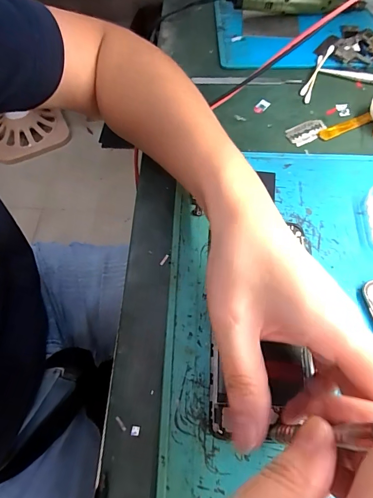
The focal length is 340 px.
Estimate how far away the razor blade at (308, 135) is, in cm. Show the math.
Edge pixels: (288, 140), (325, 124)
True span ~ 3.9 cm
Span in pixels = sqrt((325 - 288)**2 + (140 - 124)**2) = 40 px
Depth = focal length * true span / span in pixels = 340 * 3.9 / 40 = 33.1 cm
